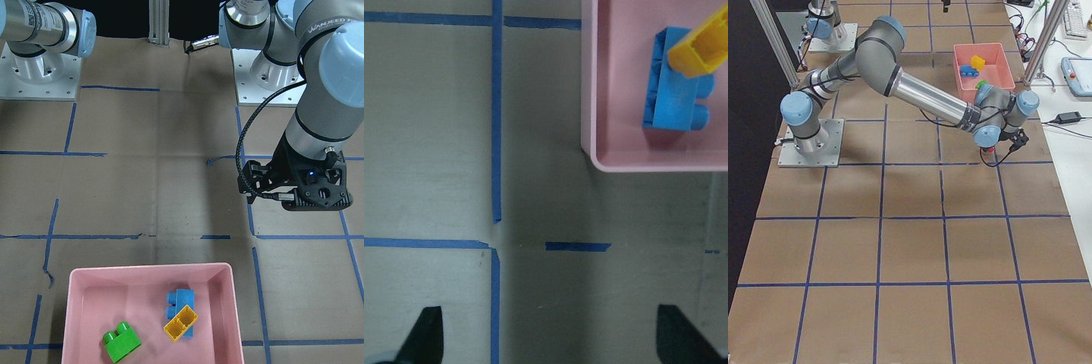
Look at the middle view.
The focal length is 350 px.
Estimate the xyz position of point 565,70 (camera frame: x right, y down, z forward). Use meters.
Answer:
(0.020, -0.117, 0.372)

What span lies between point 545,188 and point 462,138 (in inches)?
4.17

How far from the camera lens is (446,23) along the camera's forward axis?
0.36 m

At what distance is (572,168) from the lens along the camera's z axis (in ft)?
1.27

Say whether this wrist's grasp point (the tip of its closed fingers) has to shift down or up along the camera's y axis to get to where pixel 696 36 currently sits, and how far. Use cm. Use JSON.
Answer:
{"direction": "up", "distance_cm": 17.4}

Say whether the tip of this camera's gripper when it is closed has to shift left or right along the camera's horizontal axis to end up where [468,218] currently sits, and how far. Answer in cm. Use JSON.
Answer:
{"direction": "left", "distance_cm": 8.9}

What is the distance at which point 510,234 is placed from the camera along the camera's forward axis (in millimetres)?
394

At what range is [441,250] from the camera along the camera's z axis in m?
0.39

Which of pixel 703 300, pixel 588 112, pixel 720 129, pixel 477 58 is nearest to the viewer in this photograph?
pixel 588 112

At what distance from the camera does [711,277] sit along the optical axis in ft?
1.37

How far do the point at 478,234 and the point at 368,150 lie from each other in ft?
0.49

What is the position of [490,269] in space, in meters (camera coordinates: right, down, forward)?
(-0.064, 0.100, 0.398)

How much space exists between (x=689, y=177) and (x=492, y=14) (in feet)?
0.90

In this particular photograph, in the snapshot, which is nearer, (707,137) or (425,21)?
(425,21)

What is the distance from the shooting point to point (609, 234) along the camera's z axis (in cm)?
40.2

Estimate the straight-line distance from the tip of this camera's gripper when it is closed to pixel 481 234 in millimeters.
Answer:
243

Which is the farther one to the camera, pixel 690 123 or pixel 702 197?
pixel 702 197

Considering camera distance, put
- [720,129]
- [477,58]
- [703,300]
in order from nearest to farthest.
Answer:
[477,58] < [720,129] < [703,300]

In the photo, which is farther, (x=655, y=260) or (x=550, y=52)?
(x=655, y=260)

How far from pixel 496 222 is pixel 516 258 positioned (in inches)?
1.89

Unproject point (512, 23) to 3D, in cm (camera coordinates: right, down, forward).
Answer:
(-3.4, -16.3, 36.1)

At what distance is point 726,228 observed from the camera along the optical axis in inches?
16.14

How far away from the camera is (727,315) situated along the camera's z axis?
1.397 ft

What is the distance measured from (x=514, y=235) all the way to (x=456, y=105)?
156 millimetres

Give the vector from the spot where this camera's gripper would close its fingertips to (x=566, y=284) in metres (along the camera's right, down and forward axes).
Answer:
(0.020, 0.060, 0.247)

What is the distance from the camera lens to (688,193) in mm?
401

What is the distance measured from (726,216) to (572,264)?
18.2cm
